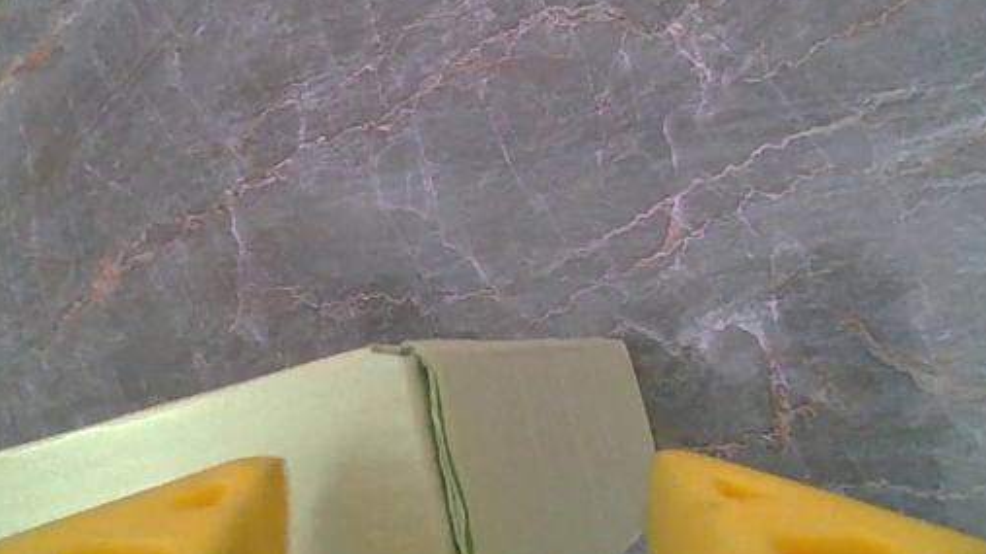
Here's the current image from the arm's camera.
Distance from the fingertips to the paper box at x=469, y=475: 0.2 inches.
